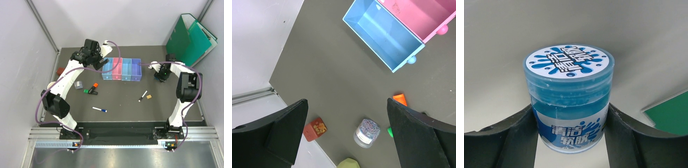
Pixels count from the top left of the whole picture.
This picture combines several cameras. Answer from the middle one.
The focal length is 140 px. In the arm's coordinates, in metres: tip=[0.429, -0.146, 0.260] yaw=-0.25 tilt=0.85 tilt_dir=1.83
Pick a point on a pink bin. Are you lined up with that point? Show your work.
Pink bin: pixel (421, 14)
Where the gripper would land if lowered vertically: (392, 79)
Gap right in the picture ≈ 0.057 m
Gap up in the picture ≈ 0.147 m
Picture right, in the arm's axes = (cos(yaw), sin(yaw)) = (cos(-0.25), sin(-0.25)) = (0.969, -0.247)
Picture up, in the arm's axes = (-sin(yaw), cos(yaw)) = (0.247, 0.969)
Move = gap right × picture right + gap up × picture up = 0.057 × (0.969, -0.247) + 0.147 × (0.247, 0.969) = (0.092, 0.128) m
New position = tip + move = (0.429, -0.146) + (0.092, 0.128) = (0.521, -0.018) m
Distance to move = √(0.092² + 0.128²) = 0.158 m
Lined up (within 0.02 m)? 0.158 ≥ 0.02, so no
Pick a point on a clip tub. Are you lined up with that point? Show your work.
Clip tub: pixel (366, 132)
Where the gripper would land if lowered vertically: (392, 79)
Gap right in the picture ≈ -0.051 m
Gap up in the picture ≈ -0.140 m
Picture right, in the arm's axes = (cos(yaw), sin(yaw)) = (cos(-0.25), sin(-0.25)) = (0.969, -0.247)
Picture up, in the arm's axes = (-sin(yaw), cos(yaw)) = (0.247, 0.969)
Move = gap right × picture right + gap up × picture up = -0.051 × (0.969, -0.247) + (-0.140) × (0.247, 0.969) = (-0.084, -0.123) m
New position = tip + move = (0.429, -0.146) + (-0.084, -0.123) = (0.345, -0.269) m
Distance to move = √((-0.084)² + (-0.123)²) = 0.149 m
Lined up (within 0.02 m)? 0.149 ≥ 0.02, so no
